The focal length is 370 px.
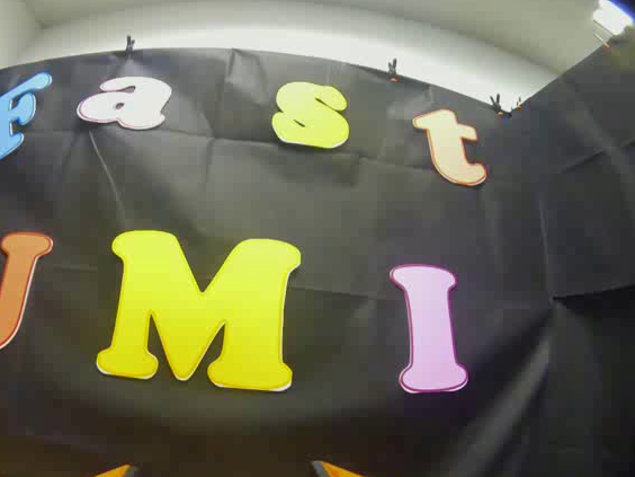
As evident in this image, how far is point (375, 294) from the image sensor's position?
72.3 centimetres

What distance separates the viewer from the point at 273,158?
832 mm

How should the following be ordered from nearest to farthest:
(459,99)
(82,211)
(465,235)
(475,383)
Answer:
(82,211), (475,383), (465,235), (459,99)

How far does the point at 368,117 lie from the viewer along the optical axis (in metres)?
0.99

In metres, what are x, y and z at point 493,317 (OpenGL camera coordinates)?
(0.434, -0.184, -0.779)

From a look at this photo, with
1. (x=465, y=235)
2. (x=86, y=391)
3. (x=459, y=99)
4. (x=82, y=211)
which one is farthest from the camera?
(x=459, y=99)

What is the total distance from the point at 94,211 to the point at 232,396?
49.9cm

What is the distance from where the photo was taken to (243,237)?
0.70 m

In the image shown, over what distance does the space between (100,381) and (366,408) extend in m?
0.50

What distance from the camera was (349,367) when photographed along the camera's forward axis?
0.64m

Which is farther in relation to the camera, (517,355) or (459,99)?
(459,99)

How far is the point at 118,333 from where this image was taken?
54.7 centimetres

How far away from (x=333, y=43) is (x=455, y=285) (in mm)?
1009

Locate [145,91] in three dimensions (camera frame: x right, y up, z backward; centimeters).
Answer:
(-40.4, 45.7, -79.7)

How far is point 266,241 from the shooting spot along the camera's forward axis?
70.3 cm

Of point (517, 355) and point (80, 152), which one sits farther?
point (517, 355)

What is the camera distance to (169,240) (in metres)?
0.65

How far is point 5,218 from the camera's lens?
55.2cm

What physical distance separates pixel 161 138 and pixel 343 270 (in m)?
0.53

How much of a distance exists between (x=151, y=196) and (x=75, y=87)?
18.93 inches

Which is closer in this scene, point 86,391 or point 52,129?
point 86,391

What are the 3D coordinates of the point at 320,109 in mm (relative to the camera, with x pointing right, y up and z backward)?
(27, 405, -952)

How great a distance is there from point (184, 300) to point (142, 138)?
44.9cm
